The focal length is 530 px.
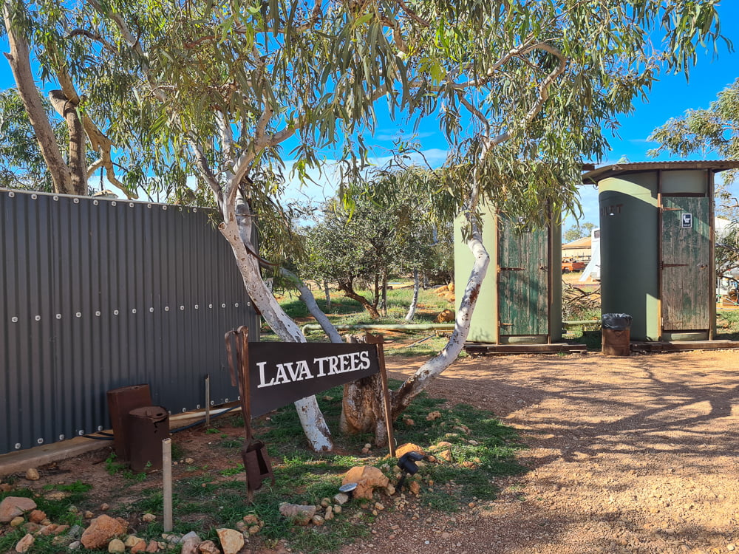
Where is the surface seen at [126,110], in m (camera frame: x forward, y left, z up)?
(6.98, 3.20, 2.20)

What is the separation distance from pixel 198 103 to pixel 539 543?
4.20m

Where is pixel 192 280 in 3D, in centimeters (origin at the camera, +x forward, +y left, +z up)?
(562, 188, -4)

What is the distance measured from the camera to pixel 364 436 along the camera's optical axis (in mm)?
5148

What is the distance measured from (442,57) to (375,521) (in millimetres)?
4343

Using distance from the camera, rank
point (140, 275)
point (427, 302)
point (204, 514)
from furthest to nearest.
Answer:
point (427, 302), point (140, 275), point (204, 514)

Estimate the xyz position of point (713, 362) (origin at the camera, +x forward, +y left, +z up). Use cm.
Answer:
(914, -594, -147)

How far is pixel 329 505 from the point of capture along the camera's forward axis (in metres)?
3.51

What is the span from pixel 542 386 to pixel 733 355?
15.6ft

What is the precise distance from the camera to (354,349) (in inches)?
176

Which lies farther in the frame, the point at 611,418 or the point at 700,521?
the point at 611,418

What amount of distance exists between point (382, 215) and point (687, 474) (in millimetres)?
11269

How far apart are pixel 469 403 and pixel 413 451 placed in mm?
2376

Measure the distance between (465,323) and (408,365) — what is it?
12.7 ft

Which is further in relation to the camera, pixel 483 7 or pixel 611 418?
pixel 611 418

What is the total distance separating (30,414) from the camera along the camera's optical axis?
4.39 metres

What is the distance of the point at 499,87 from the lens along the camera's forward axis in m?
7.14

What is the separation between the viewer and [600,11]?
6027 millimetres

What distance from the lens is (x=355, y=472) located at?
3.84 m

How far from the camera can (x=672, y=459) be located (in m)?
4.62

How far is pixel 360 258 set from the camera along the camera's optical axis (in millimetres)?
15062

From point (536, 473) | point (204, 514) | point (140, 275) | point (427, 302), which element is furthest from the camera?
point (427, 302)

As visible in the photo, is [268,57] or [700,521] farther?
[268,57]
